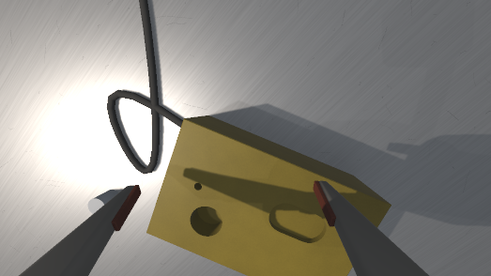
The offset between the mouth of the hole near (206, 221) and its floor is 18 millimeters.
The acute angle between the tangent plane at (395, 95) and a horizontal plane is 0°.
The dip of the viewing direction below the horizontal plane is 81°.
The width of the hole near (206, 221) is 23 millimeters.
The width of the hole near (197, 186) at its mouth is 5 millimeters.
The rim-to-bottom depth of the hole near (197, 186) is 10 millimeters.
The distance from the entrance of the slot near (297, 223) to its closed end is 5 millimeters.
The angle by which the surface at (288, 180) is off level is 0°.
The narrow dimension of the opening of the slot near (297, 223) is 21 millimeters.
